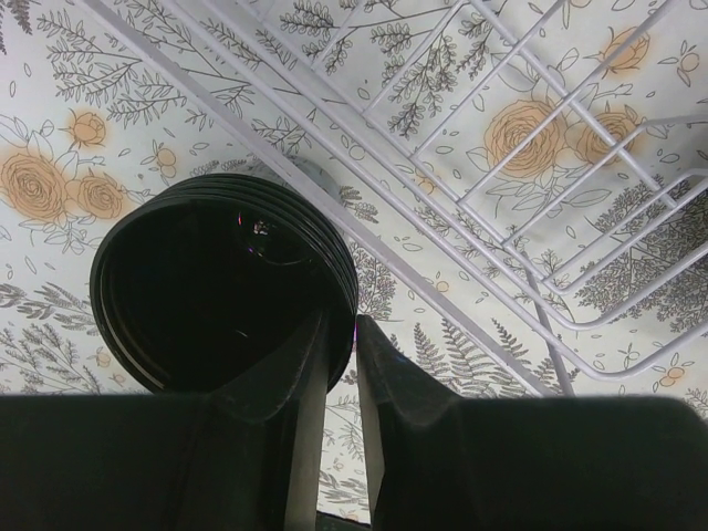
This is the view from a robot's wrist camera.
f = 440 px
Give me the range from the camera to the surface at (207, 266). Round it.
20 centimeters.
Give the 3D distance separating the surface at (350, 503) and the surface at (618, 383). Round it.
23 centimeters.
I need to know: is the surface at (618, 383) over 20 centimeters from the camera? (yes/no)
Yes.
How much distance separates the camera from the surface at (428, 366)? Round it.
29 centimeters.
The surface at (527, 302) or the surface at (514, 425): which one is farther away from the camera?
The surface at (527, 302).
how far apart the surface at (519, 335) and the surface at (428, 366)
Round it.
6 centimeters.
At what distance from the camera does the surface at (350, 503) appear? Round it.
37 centimeters.
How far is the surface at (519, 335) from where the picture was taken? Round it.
27 centimeters.
